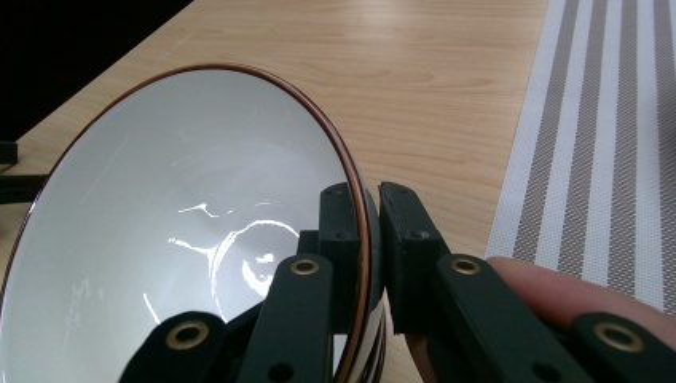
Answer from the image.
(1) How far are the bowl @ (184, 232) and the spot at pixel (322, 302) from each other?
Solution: 147 mm
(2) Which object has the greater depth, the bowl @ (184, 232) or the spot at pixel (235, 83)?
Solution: the bowl @ (184, 232)
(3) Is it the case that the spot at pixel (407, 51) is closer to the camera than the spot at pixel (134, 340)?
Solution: nope
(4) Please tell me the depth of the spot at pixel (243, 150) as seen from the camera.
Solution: 172 mm
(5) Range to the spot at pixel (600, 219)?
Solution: 199 mm
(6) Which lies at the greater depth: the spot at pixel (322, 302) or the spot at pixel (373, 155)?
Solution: the spot at pixel (373, 155)
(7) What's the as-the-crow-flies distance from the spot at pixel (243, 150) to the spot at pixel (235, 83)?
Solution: 39 mm
